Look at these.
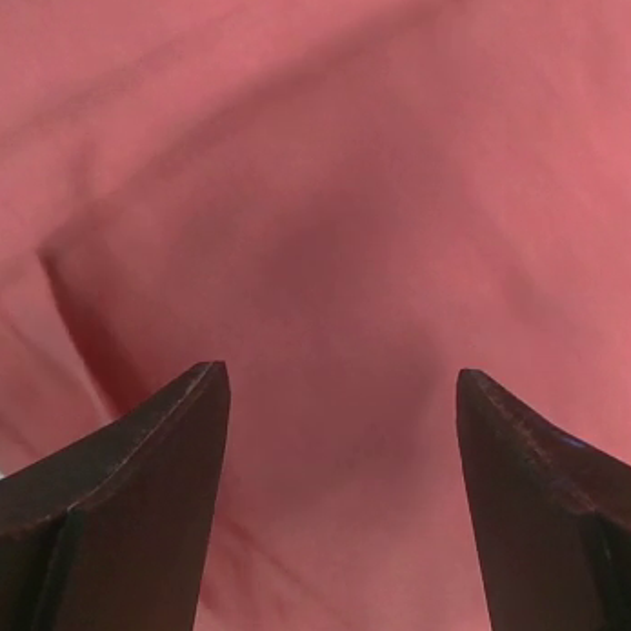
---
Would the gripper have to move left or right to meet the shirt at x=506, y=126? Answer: Going by the photo, right.
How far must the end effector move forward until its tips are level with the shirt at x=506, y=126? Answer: Around 42 millimetres forward.
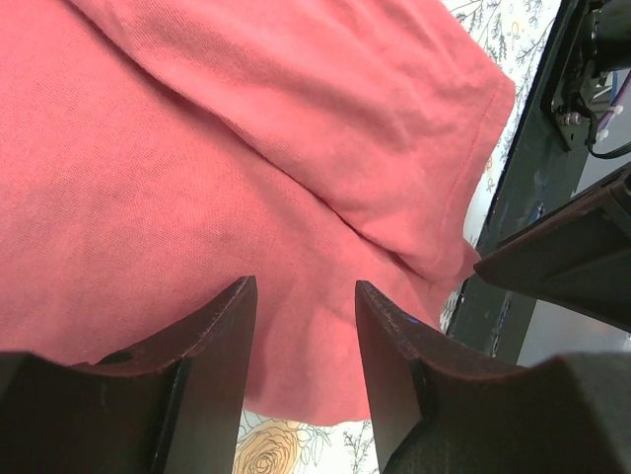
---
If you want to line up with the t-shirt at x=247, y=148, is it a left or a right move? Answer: Left, no doubt.
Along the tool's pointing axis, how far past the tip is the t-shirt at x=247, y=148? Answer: I'd say 37 millimetres.
